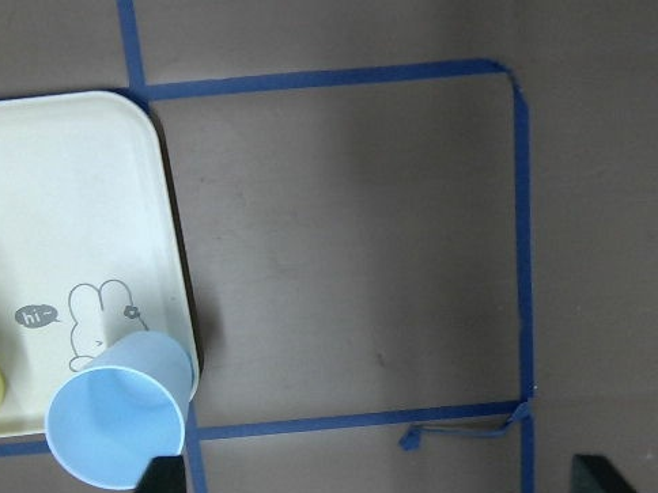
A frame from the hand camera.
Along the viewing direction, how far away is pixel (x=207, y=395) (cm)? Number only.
44.3

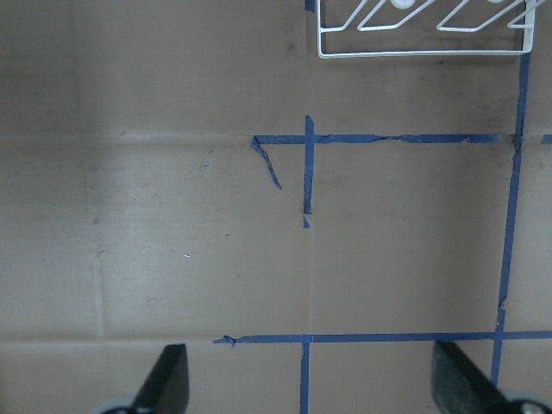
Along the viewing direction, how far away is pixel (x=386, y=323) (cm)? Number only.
48.9

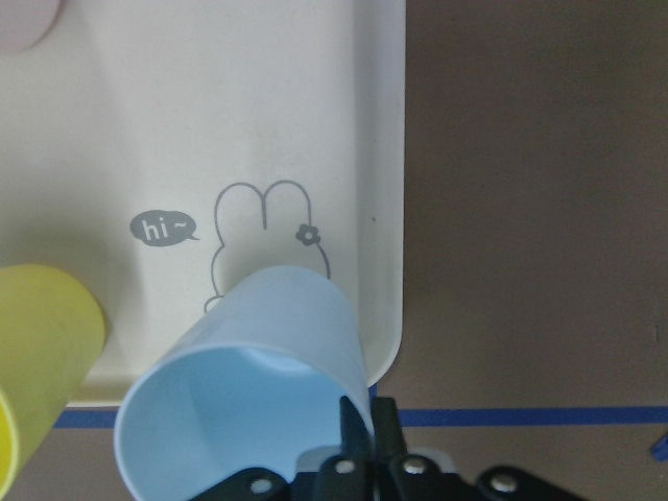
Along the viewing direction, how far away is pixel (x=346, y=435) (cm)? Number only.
13.1

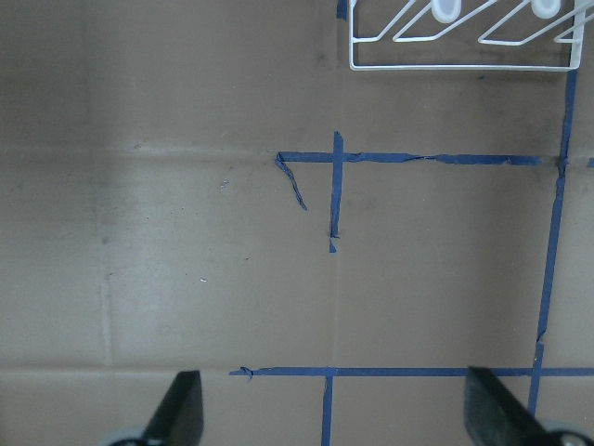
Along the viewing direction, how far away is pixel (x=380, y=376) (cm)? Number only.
49.2

